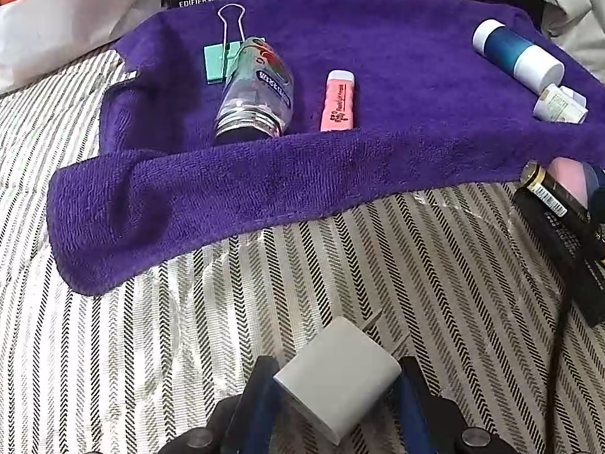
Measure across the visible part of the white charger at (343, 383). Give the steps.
True size ≈ 2.6 cm
Opposite edges: (304, 347), (370, 407)
Apparent size = √((370 − 304)² + (407 − 347)²) = 89 px
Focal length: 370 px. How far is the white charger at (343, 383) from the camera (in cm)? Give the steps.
Depth = focal length × true size / apparent size = 370 × 2.6 / 89 = 10.8 cm
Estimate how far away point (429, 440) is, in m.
0.077
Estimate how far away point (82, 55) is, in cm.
25.7
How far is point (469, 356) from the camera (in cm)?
13.4
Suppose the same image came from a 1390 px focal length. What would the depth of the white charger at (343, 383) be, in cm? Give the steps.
Depth = focal length × true size / apparent size = 1390 × 2.6 / 89 = 40.6 cm
